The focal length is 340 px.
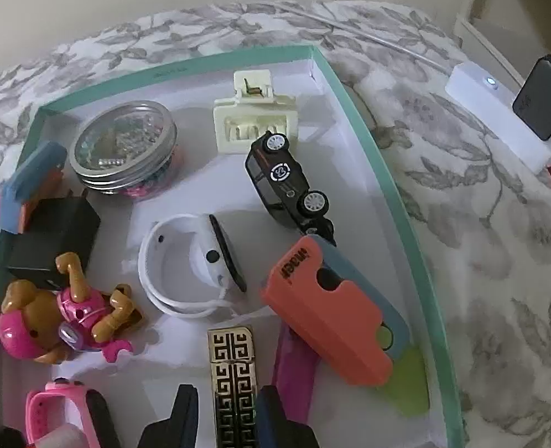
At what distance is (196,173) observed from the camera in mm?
214

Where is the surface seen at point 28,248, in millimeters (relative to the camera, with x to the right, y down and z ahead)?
(-137, 7, 155)

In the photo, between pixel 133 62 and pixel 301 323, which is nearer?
pixel 301 323

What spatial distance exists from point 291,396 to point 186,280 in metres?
0.081

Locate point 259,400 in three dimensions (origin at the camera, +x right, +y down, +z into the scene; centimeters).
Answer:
(-0.4, 5.9, 10.5)

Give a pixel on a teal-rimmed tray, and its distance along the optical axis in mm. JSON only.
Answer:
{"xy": [404, 225], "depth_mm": 170}

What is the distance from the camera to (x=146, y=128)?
7.68 inches

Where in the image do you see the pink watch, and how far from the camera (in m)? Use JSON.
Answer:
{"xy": [61, 413], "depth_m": 0.134}

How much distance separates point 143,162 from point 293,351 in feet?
0.421

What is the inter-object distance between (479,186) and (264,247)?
17.0 cm

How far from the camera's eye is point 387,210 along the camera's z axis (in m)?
0.187

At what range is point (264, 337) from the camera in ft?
0.526

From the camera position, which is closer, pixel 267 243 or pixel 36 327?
pixel 36 327

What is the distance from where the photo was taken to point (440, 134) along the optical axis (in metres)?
0.247

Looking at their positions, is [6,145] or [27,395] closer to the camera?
[27,395]

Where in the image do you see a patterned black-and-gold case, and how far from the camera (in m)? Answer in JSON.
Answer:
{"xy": [238, 424], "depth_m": 0.125}

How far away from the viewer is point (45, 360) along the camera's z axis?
13.6cm

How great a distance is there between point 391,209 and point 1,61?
1.764 ft

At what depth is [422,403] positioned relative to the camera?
0.141m

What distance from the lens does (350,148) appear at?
22.5 centimetres
